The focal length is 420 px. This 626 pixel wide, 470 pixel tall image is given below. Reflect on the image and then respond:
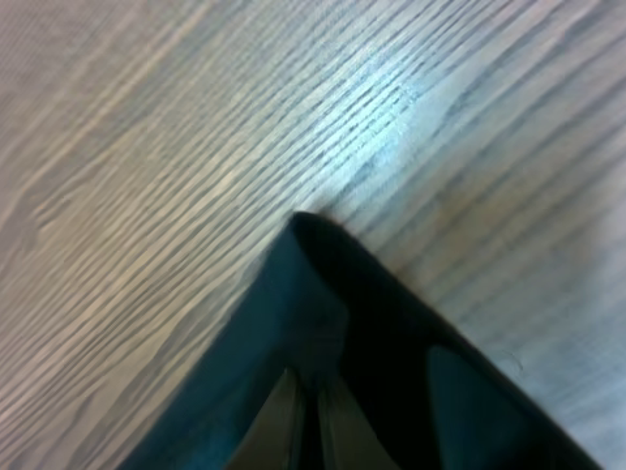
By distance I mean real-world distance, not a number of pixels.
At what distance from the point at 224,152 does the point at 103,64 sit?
0.237 ft

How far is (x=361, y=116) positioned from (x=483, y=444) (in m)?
0.14

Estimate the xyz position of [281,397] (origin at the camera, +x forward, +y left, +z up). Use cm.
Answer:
(7.5, 0.6, -2.9)

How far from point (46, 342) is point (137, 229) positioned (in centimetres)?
9.1

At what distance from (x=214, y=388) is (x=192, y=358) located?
0.69 inches

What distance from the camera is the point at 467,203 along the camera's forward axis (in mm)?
156

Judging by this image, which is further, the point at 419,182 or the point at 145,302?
the point at 145,302

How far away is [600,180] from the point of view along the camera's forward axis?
143 mm

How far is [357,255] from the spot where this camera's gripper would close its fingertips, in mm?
82

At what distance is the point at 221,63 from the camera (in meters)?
0.17

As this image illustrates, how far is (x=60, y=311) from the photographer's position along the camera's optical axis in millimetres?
220

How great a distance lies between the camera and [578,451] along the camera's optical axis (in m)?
0.16

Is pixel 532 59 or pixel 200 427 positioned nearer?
pixel 532 59

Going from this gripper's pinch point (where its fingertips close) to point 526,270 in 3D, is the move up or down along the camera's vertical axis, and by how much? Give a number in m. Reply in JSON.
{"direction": "up", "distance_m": 0.021}

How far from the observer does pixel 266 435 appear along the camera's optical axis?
0.204 ft

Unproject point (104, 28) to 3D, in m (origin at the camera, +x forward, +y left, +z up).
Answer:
(0.188, 0.094, 0.093)

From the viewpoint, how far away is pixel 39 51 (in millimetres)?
199

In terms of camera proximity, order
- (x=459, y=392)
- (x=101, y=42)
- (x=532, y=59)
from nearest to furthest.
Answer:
1. (x=532, y=59)
2. (x=459, y=392)
3. (x=101, y=42)

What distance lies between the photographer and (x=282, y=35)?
0.544 ft

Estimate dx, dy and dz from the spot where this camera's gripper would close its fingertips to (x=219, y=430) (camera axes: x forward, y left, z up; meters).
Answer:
(0.108, 0.044, -0.059)

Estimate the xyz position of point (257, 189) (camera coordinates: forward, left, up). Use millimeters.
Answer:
(179, 23, 19)

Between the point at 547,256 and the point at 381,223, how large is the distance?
6.0cm

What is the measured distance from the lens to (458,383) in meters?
0.17

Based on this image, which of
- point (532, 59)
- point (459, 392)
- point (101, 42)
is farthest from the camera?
point (101, 42)

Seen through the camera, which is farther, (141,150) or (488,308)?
(141,150)

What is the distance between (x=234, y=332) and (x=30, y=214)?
125 mm

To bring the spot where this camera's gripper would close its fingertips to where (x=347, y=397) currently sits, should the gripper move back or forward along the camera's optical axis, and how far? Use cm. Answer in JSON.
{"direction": "back", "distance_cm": 2.0}
